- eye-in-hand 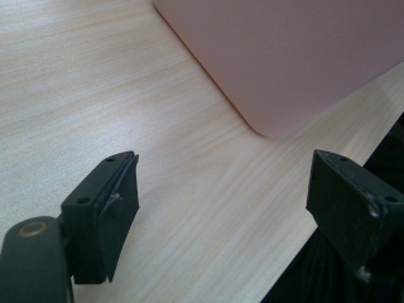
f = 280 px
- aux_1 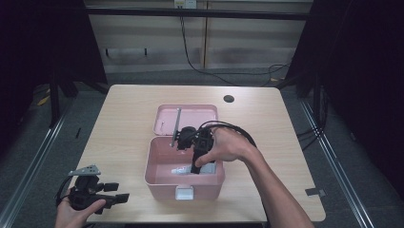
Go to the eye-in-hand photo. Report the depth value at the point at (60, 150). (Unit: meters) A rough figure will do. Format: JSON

{"value_m": 0.14}

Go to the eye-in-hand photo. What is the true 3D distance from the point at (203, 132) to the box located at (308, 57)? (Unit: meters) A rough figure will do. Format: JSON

{"value_m": 0.08}

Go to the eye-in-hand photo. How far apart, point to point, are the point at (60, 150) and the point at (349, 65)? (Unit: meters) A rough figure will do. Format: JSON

{"value_m": 0.15}

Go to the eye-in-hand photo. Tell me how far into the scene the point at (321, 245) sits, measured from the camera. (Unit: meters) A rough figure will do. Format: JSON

{"value_m": 0.27}

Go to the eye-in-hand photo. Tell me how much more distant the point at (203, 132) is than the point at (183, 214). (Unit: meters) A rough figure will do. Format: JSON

{"value_m": 0.03}

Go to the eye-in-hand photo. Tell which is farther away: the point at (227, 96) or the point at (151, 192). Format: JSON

{"value": "point at (227, 96)"}

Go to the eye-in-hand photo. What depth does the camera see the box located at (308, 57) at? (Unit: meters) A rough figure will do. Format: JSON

{"value_m": 0.15}

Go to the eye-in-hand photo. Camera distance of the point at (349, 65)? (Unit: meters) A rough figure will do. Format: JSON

{"value_m": 0.14}

